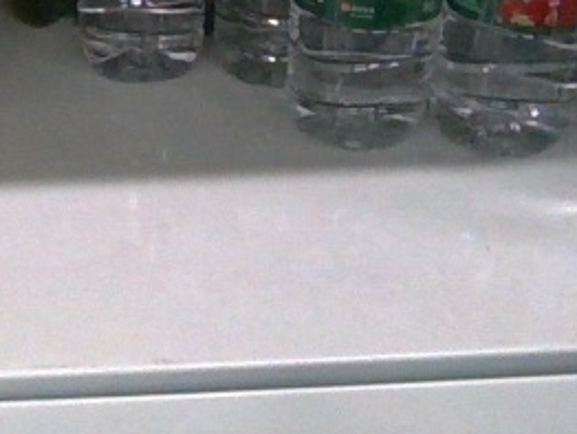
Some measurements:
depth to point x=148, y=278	321 mm
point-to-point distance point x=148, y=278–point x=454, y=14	167 mm
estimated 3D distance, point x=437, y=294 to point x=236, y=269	72 mm
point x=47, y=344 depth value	290 mm
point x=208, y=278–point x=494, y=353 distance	100 mm
